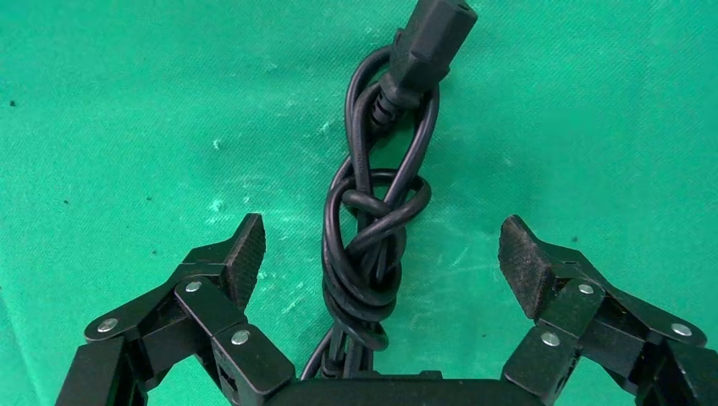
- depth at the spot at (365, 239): 15.0 cm.
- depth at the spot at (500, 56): 16.6 cm.
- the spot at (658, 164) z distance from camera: 17.3 cm.
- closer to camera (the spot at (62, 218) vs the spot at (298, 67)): The spot at (298, 67).
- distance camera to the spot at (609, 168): 17.5 cm.
